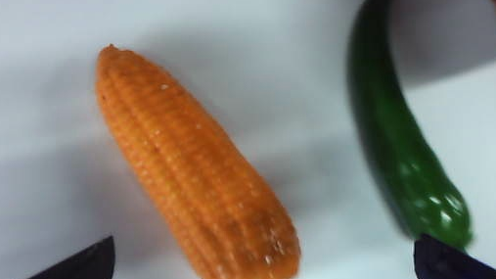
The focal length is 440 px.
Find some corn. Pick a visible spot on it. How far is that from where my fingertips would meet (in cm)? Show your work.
Where the fingertips would meet: at (266, 250), depth ≈ 13.3 cm
Corn: at (232, 228), depth ≈ 17.8 cm
Forward = object depth − fingertip depth = 17.8 − 13.3 = 4.5 cm
Right of the fingertips ≈ -1.4 cm
Down from the fingertips ≈ 0.0 cm
Total distance = √(forward² + right² + down²) = √(4.5² + (-1.4)² + 0.0²) = 4.7 cm
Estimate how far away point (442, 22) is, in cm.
27.6
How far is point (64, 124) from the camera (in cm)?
22.7
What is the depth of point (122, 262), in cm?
22.2
